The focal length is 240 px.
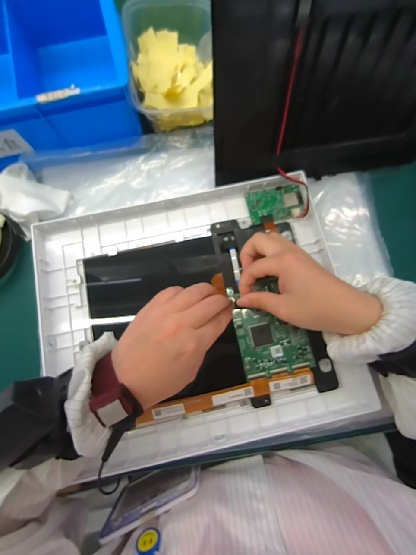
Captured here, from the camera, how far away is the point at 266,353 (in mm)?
242

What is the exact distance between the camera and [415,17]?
0.188 meters

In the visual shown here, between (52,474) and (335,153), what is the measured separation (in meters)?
0.392

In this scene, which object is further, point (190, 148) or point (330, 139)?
point (190, 148)

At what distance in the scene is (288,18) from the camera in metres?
0.170

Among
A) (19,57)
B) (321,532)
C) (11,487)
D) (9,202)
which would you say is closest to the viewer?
(11,487)

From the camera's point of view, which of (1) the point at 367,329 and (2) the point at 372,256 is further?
(2) the point at 372,256

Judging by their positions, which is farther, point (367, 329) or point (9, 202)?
point (9, 202)

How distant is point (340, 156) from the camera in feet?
0.905

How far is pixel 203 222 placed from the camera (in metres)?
0.277

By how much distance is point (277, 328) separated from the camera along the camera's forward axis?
246 millimetres

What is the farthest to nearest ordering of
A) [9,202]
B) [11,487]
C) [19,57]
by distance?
1. [19,57]
2. [9,202]
3. [11,487]

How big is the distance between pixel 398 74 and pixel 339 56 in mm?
69

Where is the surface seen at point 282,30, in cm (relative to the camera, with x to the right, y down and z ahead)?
(5.3, -17.8, 17.5)

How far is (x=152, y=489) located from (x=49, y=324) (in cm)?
20.4

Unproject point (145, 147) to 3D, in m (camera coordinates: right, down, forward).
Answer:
(-0.075, -0.155, 0.288)

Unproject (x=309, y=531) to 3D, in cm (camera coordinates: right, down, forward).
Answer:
(7.6, 19.1, 18.3)

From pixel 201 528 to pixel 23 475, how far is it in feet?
0.460

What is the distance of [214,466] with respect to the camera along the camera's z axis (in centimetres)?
25.2

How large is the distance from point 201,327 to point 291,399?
0.127 meters

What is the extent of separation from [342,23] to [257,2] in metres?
0.071

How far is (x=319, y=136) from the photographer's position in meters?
0.252

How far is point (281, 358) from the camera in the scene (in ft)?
0.788
